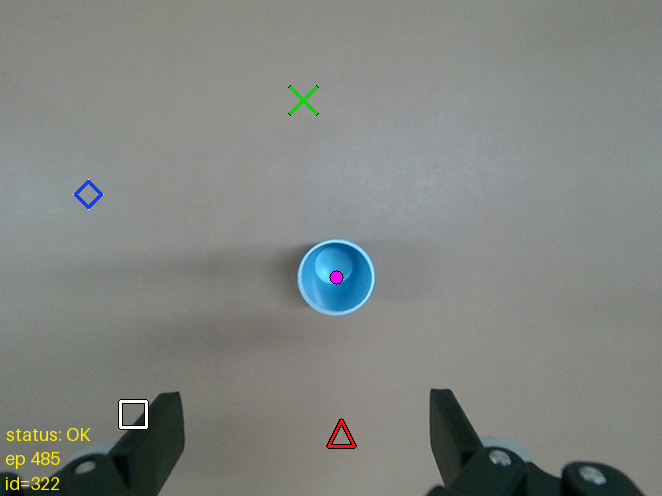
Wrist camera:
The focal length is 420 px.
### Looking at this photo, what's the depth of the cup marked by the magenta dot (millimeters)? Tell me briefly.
It's 538 millimeters away.

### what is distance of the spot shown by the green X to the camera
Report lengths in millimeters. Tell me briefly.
Depth: 519 millimeters.

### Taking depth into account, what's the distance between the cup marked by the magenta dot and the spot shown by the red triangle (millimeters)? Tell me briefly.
About 211 millimeters, straight-line.

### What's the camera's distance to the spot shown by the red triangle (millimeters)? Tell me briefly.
Depth: 558 millimeters.

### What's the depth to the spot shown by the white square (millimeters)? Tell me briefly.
The depth is 552 millimeters.

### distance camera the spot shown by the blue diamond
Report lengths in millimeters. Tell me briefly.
It's 526 millimeters away.

